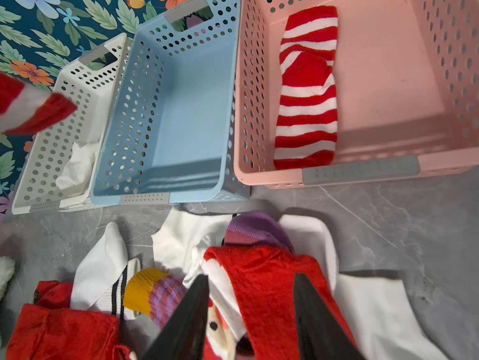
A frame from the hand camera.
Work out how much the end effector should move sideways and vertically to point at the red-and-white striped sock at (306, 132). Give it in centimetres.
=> Right by 7.3 centimetres and up by 0.1 centimetres
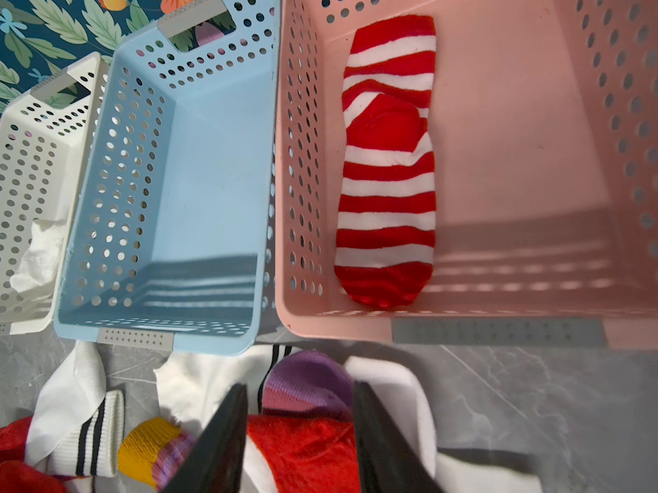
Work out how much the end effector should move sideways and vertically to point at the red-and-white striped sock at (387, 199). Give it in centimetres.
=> Right by 7.5 centimetres and up by 1.5 centimetres
